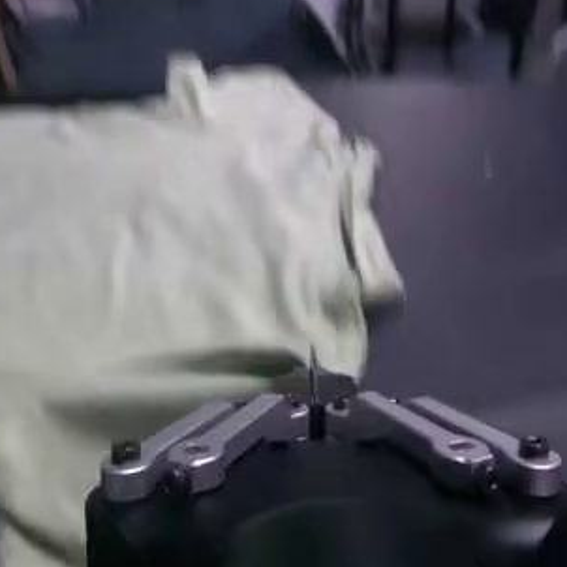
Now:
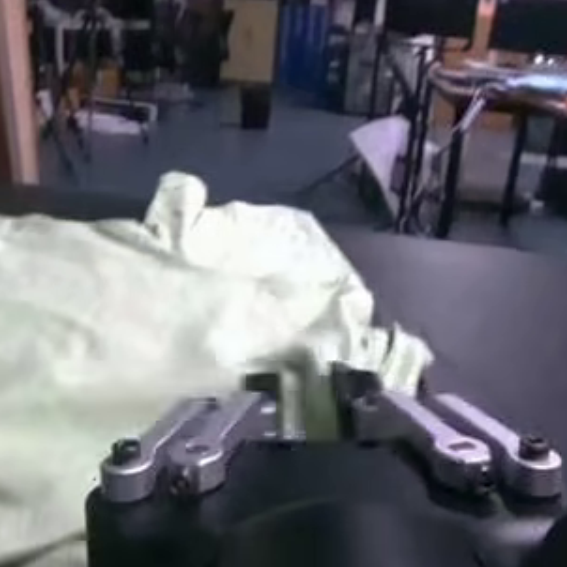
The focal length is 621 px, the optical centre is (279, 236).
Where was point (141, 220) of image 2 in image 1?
[161, 101]
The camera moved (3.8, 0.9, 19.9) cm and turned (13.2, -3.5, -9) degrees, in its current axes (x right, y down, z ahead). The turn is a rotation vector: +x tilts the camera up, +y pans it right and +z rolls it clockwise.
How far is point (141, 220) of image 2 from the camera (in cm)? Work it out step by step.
Same point in image 1: (161, 101)
Lens distortion: small
Without the rotation = (161, 101) rotated by (-13.2, 3.5, 9) degrees = (213, 233)
Parallax in x = 213 - 141 = 72 px
Pixels from centre = 213 - 279 = -66 px
Depth = (focal length × move right - pixels from centre × move ahead) / parallax = (621 × 3.8 - (-66) × 19.9) / 72 = (2359.8 - (-1313.4)) / 72 = 3673.2 / 72 = 51.0 cm
